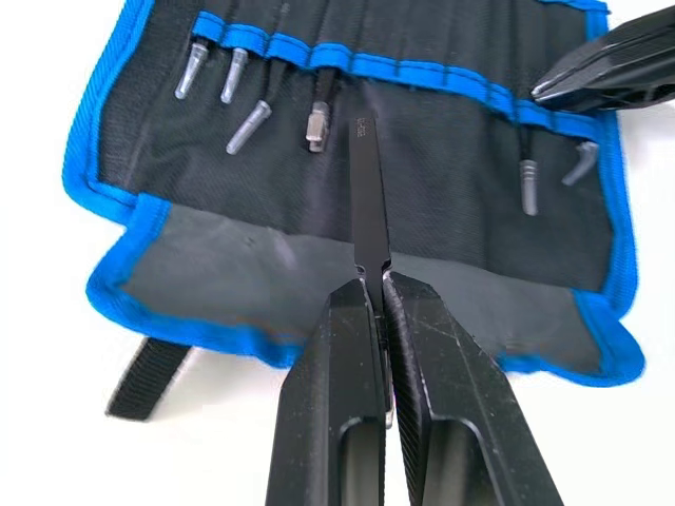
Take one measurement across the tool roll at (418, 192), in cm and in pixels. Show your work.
Real span ≈ 20.9 cm
Edges: (69, 192), (624, 192)
Span in pixels = 624 − 69 = 555 px
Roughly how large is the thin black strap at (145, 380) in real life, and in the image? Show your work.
Real span ≈ 2.4 cm
Edges: (123, 417), (168, 342)
Span in pixels = √((168 − 123)² + (417 − 342)²) = 87 px
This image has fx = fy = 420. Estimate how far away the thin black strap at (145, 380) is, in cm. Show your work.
Distance from the camera = focal length × real span / span in pixels = 420 × 2.4 / 87 = 11.6 cm
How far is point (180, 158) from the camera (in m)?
0.140
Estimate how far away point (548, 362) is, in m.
0.137
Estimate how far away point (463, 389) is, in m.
0.060
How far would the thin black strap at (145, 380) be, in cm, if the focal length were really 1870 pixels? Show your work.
Distance from the camera = focal length × real span / span in pixels = 1870 × 2.4 / 87 = 51.6 cm
